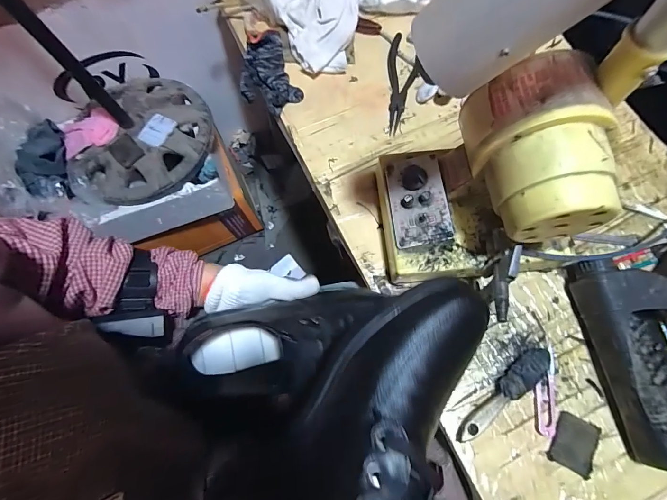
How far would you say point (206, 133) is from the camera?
71.8 centimetres

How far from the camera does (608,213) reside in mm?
286

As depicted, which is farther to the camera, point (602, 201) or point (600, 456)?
point (600, 456)

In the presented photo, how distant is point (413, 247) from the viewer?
0.409 m

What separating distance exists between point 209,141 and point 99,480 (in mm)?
627

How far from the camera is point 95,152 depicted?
69.4cm

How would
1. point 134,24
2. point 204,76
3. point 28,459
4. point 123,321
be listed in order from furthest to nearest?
point 204,76 > point 134,24 > point 123,321 > point 28,459

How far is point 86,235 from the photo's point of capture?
361 millimetres

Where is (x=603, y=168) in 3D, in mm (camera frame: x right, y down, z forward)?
(218, -66, 277)

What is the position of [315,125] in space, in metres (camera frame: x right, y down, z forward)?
(-0.029, -0.196, 0.547)

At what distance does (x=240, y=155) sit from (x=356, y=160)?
0.665 metres

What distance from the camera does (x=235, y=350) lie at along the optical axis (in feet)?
1.306

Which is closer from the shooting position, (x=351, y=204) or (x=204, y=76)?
(x=351, y=204)

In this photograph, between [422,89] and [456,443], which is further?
[422,89]

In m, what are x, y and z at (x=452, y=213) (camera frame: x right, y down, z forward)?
(0.148, -0.046, 0.431)

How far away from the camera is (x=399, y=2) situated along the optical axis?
604mm

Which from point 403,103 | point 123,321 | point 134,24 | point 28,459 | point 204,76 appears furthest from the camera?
point 204,76

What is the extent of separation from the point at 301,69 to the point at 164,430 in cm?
54.6

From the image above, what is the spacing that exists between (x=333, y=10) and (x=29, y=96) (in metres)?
0.637

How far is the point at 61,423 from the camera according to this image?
0.678 feet

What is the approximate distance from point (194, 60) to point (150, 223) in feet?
1.302

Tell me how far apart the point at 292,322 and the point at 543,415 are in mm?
311

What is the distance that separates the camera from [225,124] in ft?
3.348
